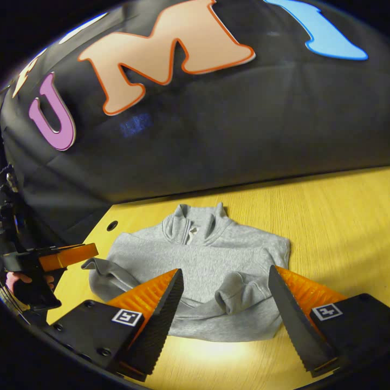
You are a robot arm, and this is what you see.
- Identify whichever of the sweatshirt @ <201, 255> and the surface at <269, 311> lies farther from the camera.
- The sweatshirt @ <201, 255>
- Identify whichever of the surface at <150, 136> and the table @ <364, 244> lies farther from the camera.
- The surface at <150, 136>
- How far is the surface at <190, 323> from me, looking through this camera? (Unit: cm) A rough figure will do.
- Approx. 18 centimeters
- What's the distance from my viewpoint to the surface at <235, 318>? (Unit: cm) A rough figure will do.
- Approx. 17 centimeters
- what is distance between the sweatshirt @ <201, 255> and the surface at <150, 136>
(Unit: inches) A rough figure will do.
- Approx. 13 inches
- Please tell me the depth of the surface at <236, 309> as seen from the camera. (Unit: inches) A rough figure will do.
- Approx. 7 inches
